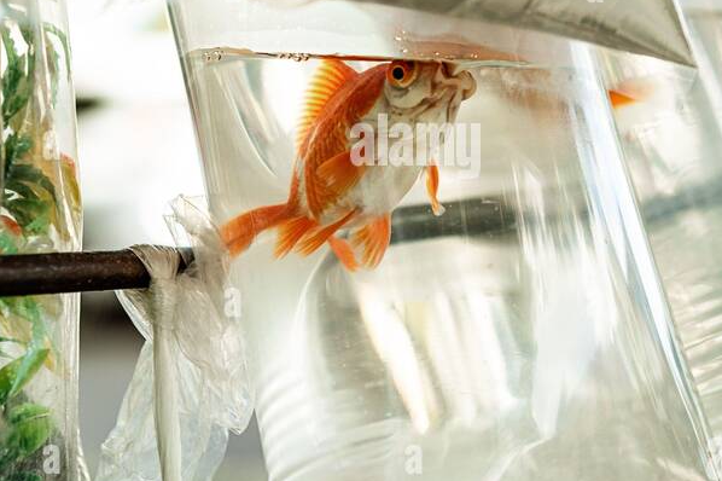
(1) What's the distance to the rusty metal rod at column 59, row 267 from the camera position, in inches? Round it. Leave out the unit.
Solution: 20
